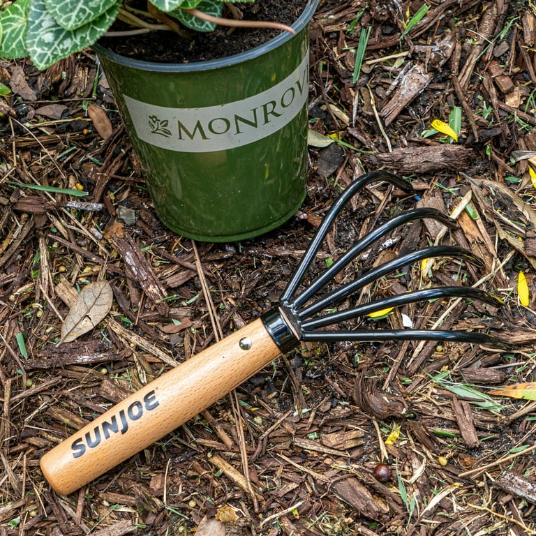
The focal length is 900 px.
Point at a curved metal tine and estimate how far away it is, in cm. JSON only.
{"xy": [405, 336], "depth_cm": 51.0}
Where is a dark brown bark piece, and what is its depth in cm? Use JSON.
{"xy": [427, 158], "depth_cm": 61.9}
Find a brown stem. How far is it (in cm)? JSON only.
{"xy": [239, 21], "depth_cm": 46.1}
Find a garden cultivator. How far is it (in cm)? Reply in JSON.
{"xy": [261, 345], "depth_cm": 51.5}
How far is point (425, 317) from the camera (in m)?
0.578
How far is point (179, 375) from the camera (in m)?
0.514
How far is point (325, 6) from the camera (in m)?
0.660
